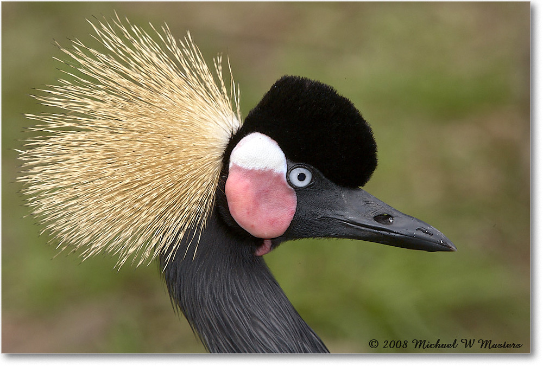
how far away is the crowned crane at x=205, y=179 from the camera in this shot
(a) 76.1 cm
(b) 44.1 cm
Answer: b
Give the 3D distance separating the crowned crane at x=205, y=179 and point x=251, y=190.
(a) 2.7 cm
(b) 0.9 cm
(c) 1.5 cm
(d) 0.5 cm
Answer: a
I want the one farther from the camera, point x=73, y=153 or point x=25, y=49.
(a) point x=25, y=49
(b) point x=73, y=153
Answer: a
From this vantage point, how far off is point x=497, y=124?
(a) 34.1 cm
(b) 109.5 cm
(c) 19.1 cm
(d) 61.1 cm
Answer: d
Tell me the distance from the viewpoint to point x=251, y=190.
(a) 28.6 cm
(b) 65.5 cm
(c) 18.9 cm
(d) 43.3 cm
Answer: d
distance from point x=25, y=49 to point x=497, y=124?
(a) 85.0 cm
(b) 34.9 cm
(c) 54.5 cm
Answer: b
